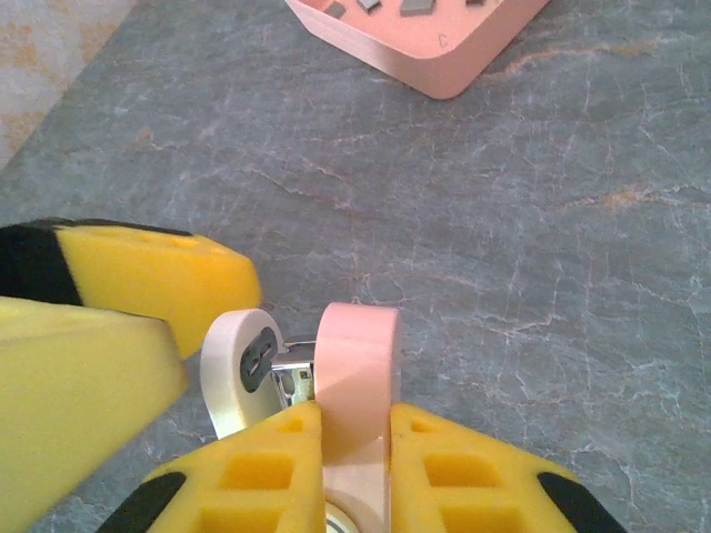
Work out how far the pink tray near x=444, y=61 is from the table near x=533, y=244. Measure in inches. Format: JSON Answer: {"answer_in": 4.6}
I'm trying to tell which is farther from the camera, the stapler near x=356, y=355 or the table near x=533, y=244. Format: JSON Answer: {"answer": "table"}
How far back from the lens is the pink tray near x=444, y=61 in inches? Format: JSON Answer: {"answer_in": 9.8}
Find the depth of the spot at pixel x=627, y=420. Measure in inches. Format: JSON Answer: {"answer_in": 7.4}
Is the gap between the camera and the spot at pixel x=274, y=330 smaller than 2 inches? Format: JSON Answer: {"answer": false}
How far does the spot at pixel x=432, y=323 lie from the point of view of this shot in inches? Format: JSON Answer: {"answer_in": 9.2}
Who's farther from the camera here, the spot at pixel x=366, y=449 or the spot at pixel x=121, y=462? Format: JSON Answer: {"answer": "spot at pixel x=121, y=462"}
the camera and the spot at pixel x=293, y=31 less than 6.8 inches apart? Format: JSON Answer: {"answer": false}
